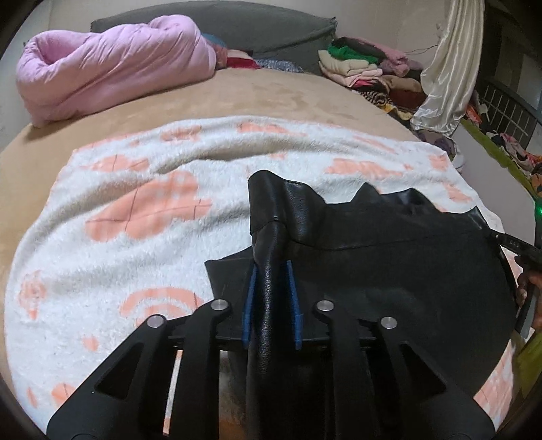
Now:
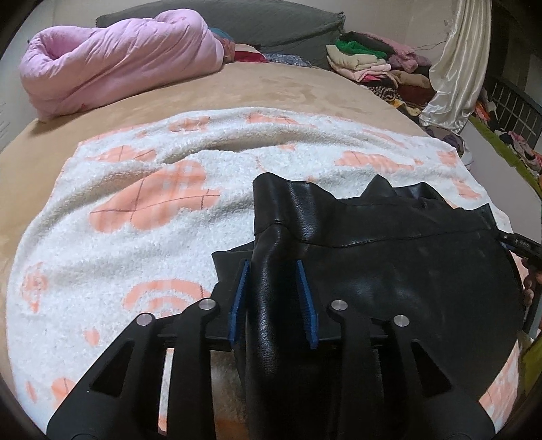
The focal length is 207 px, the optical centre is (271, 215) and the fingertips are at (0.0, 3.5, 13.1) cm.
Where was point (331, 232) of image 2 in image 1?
[322, 236]
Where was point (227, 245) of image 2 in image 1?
[218, 254]
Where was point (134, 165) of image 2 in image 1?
[128, 176]
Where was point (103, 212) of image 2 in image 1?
[99, 222]
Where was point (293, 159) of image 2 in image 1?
[283, 168]
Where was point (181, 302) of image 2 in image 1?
[176, 309]
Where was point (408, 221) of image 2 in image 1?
[397, 226]
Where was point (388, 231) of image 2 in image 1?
[378, 235]
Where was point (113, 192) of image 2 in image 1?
[108, 201]
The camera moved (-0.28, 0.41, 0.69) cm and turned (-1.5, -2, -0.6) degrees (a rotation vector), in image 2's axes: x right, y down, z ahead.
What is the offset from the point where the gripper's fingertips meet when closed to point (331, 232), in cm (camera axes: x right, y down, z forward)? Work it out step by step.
Match in image 1: (322, 236)
Lens distortion: small
Without the rotation = (322, 236) rotated by (1.5, 2, 0.6) degrees = (329, 231)
Shift in x = 329 - 331 = -2 px, too small to triangulate
Depth ≈ 14.6 cm
Right of the camera = (x - centre x) · depth / focal length = (331 - 271) · 14.6 / 207 = 4.2 cm
Down from the camera = (y - centre y) · depth / focal length = (232 - 215) · 14.6 / 207 = 1.2 cm
From the fingertips = (right, down, depth) - fingertips = (4.2, 1.2, 14.6) - (0.0, 3.5, 13.1) = (4.2, -2.3, 1.5) cm
Between the fingers? no
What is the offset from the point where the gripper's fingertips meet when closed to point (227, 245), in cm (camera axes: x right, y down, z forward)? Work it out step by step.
Match in image 1: (218, 254)
Lens distortion: small
Without the rotation = (218, 254) rotated by (1.5, 2, 0.6) degrees = (225, 248)
Shift in y = 248 - 245 = 3 px, too small to triangulate
Depth ≈ 17.9 cm
Right of the camera ≈ -4.0 cm
Down from the camera ≈ 2.7 cm
From the fingertips = (right, down, depth) - fingertips = (-4.0, 2.7, 17.9) - (0.0, 3.5, 13.1) = (-4.0, -0.8, 4.8) cm
Between the fingers? no
